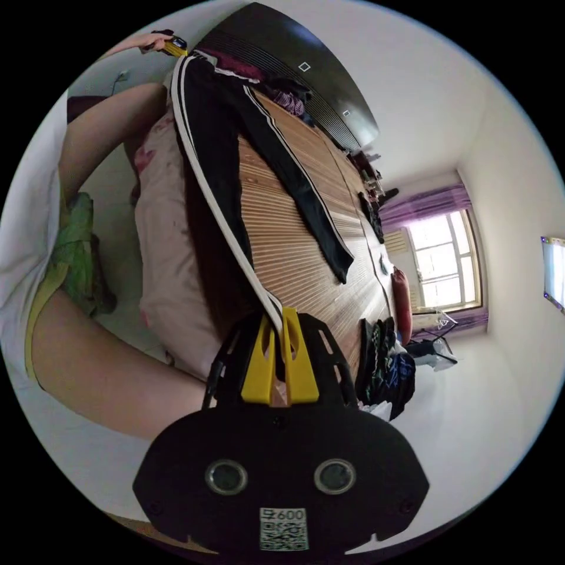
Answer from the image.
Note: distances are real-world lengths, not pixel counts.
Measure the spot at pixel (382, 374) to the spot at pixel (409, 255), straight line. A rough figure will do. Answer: Somewhere around 5.2m.
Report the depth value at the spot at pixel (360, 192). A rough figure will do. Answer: Estimated at 1.6m.
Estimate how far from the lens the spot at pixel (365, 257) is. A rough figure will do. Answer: 1.2m.
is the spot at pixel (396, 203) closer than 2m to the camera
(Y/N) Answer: N
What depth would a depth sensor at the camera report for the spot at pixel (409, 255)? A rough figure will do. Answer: About 4.3m from the camera.
